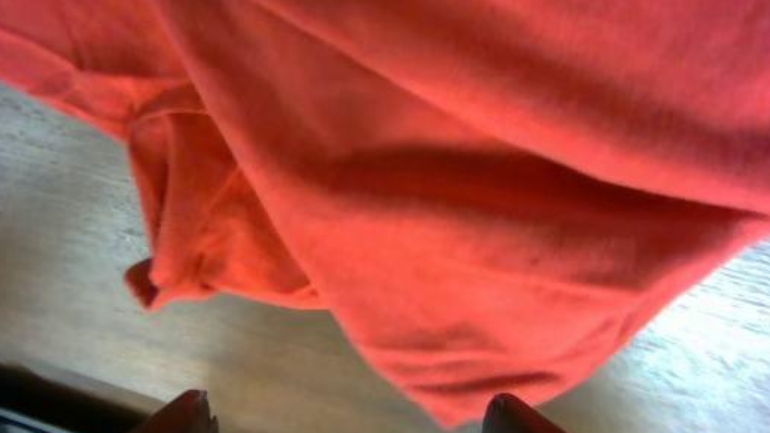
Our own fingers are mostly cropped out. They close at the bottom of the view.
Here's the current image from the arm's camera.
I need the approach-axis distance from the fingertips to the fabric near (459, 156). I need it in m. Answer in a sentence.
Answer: Projected onto the approach axis, the distance from the fingertips to the fabric near (459, 156) comes to 0.076 m.
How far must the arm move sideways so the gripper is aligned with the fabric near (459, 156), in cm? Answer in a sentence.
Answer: The lateral shift required before the jaws line up with the fabric near (459, 156) is 3.4 cm right.
